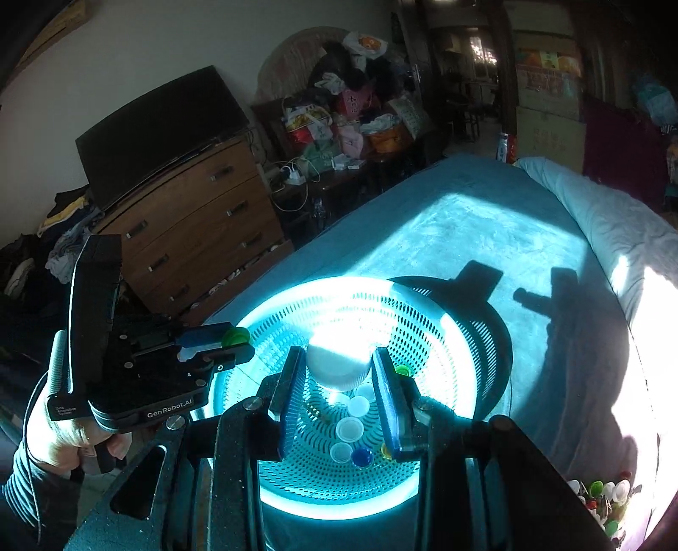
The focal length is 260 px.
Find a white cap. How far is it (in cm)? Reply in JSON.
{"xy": [339, 367], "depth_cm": 11.9}
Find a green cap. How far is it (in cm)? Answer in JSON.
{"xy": [235, 336], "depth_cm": 21.5}
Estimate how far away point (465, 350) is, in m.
0.288
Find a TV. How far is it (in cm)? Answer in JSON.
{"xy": [157, 127], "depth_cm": 86.8}
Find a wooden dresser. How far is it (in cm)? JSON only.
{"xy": [191, 225], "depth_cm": 97.8}
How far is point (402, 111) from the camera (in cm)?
148.8
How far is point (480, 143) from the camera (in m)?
2.662
